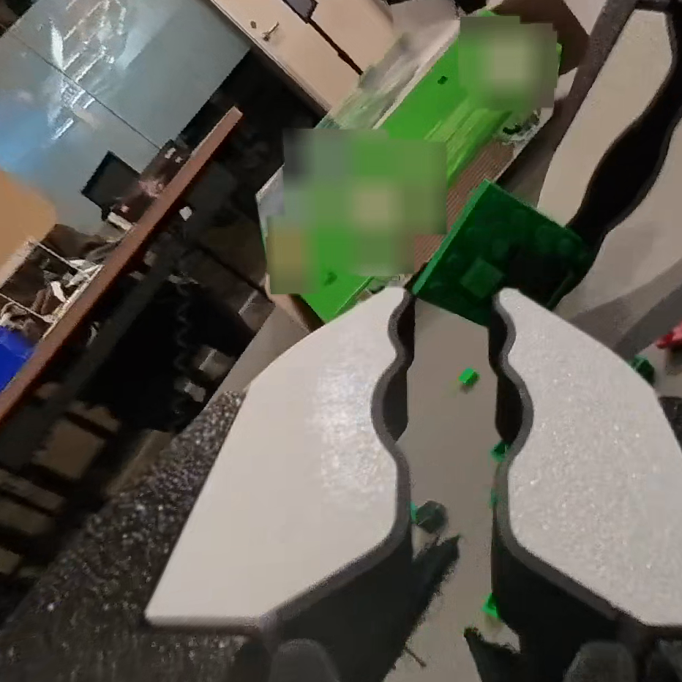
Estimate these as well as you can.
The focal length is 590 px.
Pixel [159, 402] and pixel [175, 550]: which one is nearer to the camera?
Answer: pixel [175, 550]
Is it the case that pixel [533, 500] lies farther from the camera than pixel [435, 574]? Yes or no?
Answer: no
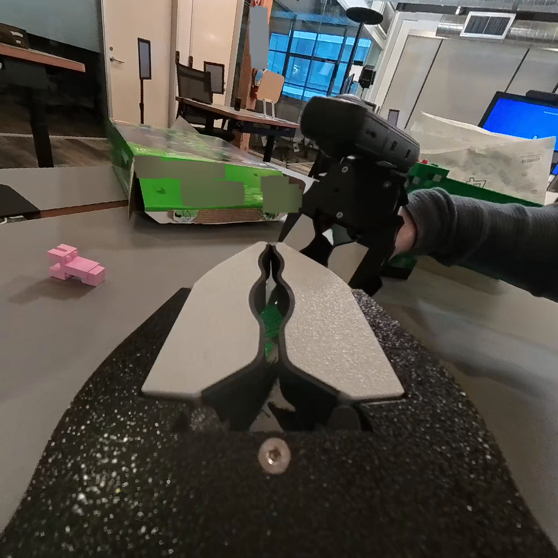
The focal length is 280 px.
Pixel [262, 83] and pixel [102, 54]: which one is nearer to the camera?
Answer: pixel [262, 83]
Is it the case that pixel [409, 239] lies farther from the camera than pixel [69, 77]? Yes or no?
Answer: no
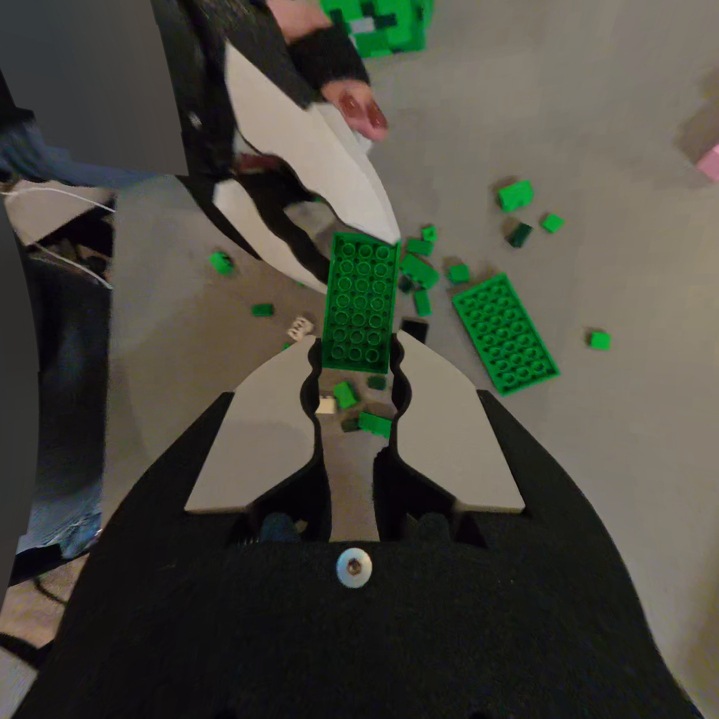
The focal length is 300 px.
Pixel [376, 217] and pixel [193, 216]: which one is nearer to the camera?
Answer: pixel [376, 217]
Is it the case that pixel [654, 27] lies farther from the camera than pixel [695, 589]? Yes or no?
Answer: yes
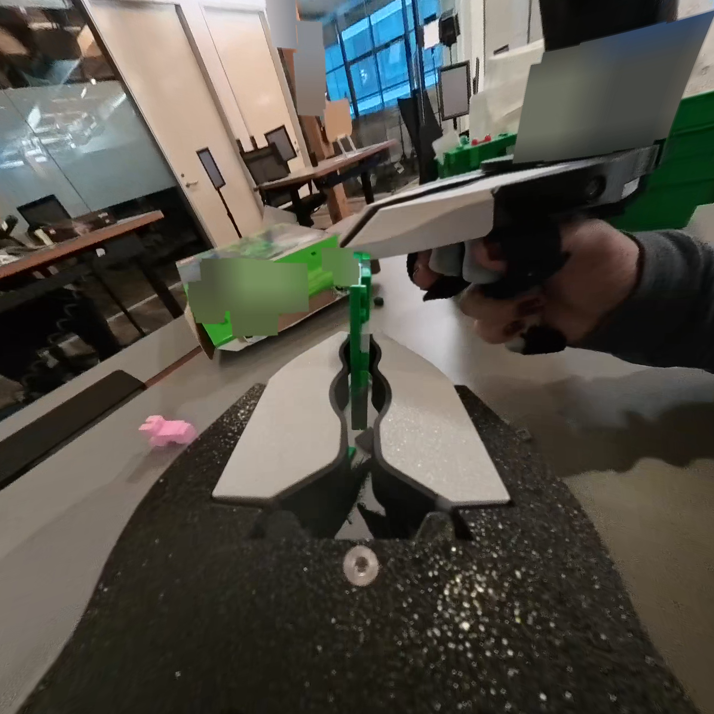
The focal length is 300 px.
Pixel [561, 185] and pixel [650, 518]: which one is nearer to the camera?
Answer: pixel [561, 185]
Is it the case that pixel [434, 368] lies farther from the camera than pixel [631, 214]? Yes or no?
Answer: no
